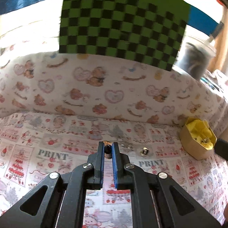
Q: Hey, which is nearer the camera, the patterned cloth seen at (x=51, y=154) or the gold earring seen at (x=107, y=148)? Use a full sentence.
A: The patterned cloth seen at (x=51, y=154) and the gold earring seen at (x=107, y=148) differ in depth, and the closer of them is the gold earring.
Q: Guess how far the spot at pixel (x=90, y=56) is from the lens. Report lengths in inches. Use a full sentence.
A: The z-distance from the camera to the spot at pixel (x=90, y=56) is 5.8 in.
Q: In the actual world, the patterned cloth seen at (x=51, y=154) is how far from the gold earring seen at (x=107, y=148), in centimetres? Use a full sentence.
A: The direct distance between the patterned cloth seen at (x=51, y=154) and the gold earring seen at (x=107, y=148) works out to 10.3 cm.
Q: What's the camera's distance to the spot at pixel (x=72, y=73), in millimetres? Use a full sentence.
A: From the viewpoint of this photo, the spot at pixel (x=72, y=73) is 161 mm away.
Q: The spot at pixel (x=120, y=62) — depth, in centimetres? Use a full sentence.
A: The estimated depth of the spot at pixel (x=120, y=62) from the camera is 15.9 cm.
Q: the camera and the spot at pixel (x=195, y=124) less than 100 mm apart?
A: No.
